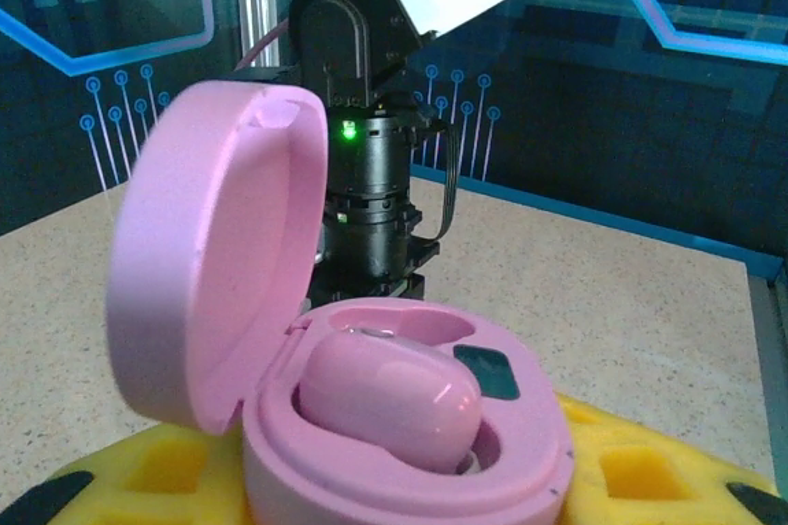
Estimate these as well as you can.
[request] Compared with the lid, is the pink charging case @ x=181, y=255 closer to the camera or farther from it?
A. closer
B. farther
[reply] A
[request] right or left: where does the pink charging case @ x=181, y=255 have to go to get to the earbud?
A. left
B. right
[reply] B
[request] In this wrist photo, which way must the lid be shifted sideways to sit at the horizontal centre?
A. right
B. left
[reply] A
[request] To be placed on the pink charging case @ x=181, y=255, does the earbud have to go down or up in the frame?
A. down
B. up
[reply] B
